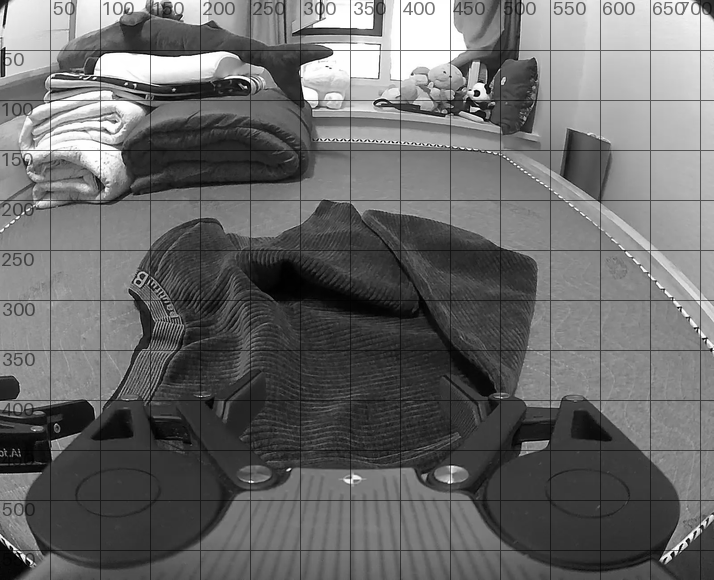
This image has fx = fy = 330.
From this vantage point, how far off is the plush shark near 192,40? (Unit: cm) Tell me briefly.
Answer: I'd say 77.7 cm.
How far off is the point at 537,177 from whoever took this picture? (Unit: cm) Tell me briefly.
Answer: Around 107.8 cm.
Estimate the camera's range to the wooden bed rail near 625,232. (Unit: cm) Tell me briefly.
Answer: Its depth is about 65.4 cm.
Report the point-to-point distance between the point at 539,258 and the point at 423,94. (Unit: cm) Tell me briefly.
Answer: That's roughly 118.4 cm.
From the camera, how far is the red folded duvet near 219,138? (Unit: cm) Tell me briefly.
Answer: The depth is 78.3 cm.
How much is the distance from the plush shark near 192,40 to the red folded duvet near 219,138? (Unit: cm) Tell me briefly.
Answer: About 47.8 cm.
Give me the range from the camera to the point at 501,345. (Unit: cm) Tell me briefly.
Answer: The depth is 37.6 cm.
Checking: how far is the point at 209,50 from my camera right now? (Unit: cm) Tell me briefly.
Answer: Close to 79.8 cm.
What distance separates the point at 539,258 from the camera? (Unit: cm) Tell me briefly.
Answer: Estimated at 59.8 cm.
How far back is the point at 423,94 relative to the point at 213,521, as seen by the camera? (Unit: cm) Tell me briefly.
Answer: Approximately 132.4 cm.
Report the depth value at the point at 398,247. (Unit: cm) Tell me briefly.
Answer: Approximately 49.4 cm.
